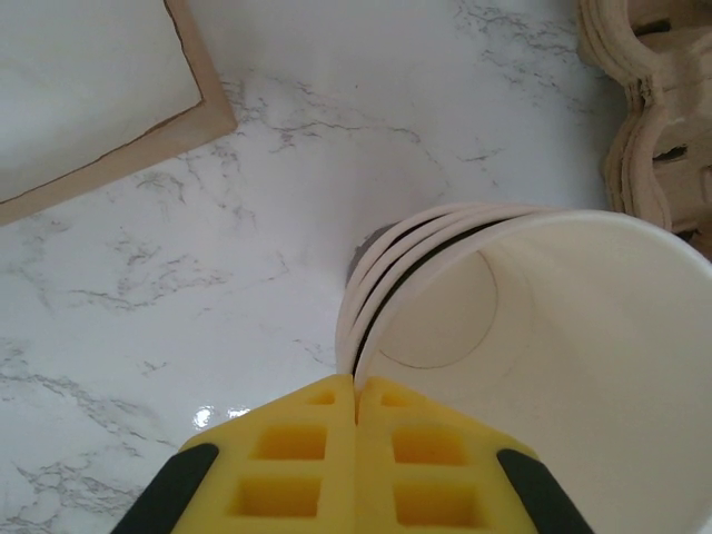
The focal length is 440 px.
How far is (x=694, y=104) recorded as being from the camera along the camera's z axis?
18.8 cm

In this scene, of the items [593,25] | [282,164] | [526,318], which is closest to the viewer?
[526,318]

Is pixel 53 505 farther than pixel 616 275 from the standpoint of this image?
Yes

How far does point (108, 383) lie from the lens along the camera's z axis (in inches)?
9.54

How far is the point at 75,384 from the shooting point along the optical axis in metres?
0.241

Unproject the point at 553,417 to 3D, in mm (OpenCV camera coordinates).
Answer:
(63, 48, 137)

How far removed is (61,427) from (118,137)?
0.166 meters

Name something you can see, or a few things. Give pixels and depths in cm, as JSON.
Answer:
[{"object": "brown tray", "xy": [111, 124], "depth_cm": 20.8}, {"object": "carriers", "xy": [658, 89], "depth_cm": 18.7}]

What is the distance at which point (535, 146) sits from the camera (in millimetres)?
241

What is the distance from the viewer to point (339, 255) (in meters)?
0.242

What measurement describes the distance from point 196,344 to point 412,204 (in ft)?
0.470

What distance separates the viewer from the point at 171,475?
5.7cm

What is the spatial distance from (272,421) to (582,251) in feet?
0.298

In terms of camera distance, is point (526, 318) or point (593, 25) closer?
point (526, 318)

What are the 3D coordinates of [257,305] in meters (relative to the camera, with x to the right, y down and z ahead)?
(-0.054, 0.022, 0.242)

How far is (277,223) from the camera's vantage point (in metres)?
0.237

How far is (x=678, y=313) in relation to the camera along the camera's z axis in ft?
0.341

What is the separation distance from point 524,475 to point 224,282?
20.5 cm
